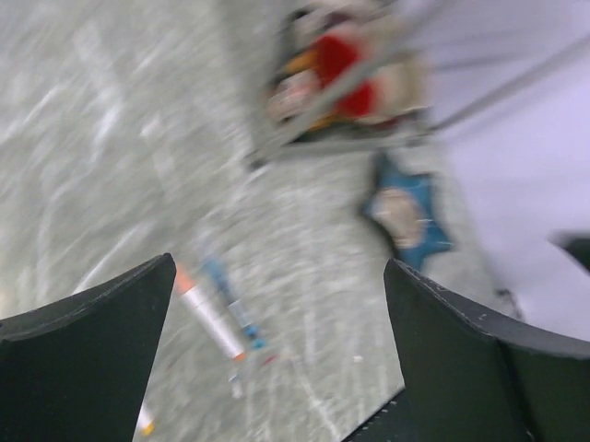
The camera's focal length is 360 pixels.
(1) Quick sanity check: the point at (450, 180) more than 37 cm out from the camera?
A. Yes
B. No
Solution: A
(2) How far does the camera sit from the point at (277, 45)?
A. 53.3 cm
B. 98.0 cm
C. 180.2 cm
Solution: A
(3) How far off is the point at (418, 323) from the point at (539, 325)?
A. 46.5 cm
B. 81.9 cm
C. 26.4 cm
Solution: B
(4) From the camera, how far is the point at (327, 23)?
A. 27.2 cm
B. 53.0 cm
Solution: B
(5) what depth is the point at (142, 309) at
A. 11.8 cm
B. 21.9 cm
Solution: A
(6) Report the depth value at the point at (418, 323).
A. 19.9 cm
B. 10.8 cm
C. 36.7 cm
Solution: B
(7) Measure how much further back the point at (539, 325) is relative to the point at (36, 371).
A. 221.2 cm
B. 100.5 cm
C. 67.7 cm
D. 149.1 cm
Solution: C
